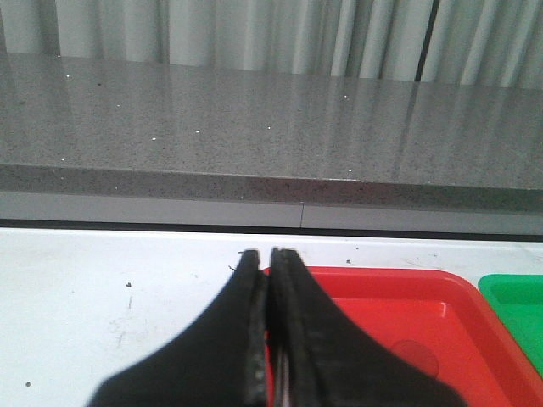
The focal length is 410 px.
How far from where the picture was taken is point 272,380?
10.1cm

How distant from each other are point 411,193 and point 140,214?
15.13 inches

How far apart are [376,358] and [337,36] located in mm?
1158

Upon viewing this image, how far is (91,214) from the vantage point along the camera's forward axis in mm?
589

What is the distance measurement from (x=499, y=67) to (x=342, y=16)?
48.7 cm

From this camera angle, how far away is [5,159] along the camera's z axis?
548 mm

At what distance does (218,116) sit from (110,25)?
22.07 inches

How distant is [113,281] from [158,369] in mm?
477

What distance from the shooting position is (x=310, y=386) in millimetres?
66

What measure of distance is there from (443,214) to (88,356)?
0.495 m

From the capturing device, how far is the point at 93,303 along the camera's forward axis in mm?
464

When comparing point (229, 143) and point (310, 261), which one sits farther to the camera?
point (229, 143)

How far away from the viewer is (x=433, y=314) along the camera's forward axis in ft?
1.594

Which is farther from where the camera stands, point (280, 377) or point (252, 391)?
point (280, 377)

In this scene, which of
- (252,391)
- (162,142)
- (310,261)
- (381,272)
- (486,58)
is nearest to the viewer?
(252,391)

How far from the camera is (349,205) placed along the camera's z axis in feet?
1.965

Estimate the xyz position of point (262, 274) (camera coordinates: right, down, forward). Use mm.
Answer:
(-3, 25, 115)

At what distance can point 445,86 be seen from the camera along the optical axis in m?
1.167

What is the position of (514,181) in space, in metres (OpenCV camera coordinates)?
(0.353, -0.004, 0.611)

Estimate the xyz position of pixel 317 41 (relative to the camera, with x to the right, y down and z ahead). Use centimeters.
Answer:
(12.6, -39.7, 115.3)

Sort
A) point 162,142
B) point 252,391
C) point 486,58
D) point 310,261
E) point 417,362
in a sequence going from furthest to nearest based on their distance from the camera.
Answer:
1. point 486,58
2. point 162,142
3. point 310,261
4. point 417,362
5. point 252,391

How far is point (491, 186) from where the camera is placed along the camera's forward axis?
23.25 inches
